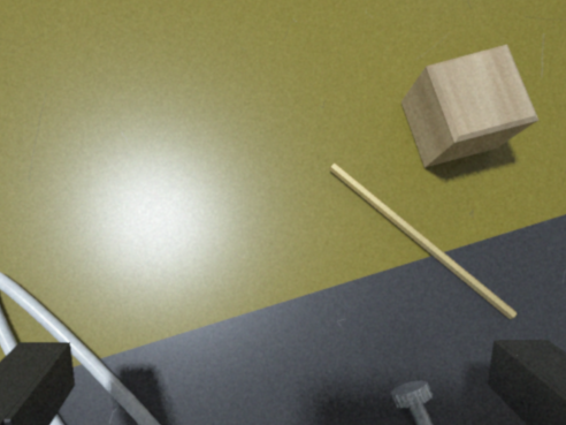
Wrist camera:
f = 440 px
(1) What distance separates the cube seen at (467,106) from the camera?
Solution: 14.7 cm
(2) What distance separates the bolt seen at (415,401) from the camera?
Solution: 13.9 cm
(3) What distance separates the surface at (406,31) from the camera?
Solution: 18.2 cm
(4) What distance separates the surface at (2,186) from the camera?
Solution: 15.8 cm
(5) What distance separates the surface at (136,244) from the camera?
Solution: 15.6 cm
(6) What distance separates the surface at (368,121) from the camera?
Solution: 17.3 cm
(7) Depth to the surface at (494,362), please.
Solution: 11.2 cm
(8) How far is it from the bolt seen at (415,401) over to the surface at (136,244)?
Solution: 10.7 cm
